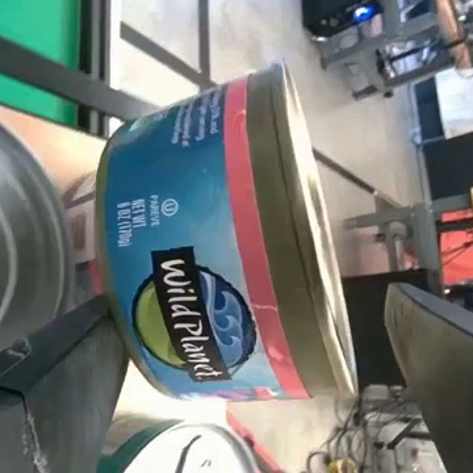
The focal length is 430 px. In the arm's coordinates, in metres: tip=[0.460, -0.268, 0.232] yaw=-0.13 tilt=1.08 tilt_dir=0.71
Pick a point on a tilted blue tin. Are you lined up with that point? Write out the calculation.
Tilted blue tin: pixel (208, 237)
Going straight down, the gripper lands at: (138, 324)
Error right in the picture ≈ -0.033 m (as if seen from straight overhead; perspective puts the point's pixel right of the landing spot)
Error up in the picture ≈ 0.009 m
Picture right, in the arm's axes = (cos(yaw), sin(yaw)) = (cos(-0.13), sin(-0.13)) = (0.992, -0.130)
Picture up, in the arm's axes = (-sin(yaw), cos(yaw)) = (0.130, 0.992)
Move = error right × picture right + error up × picture up = -0.033 × (0.992, -0.130) + 0.009 × (0.130, 0.992) = (-0.032, 0.013) m
Goal = tip + move = (0.460, -0.268) + (-0.032, 0.013) = (0.428, -0.255) m
Length of the move = √((-0.032)² + 0.013²) = 0.035 m
Lined up (within 0.02 m)? 0.035 ≥ 0.02, so no
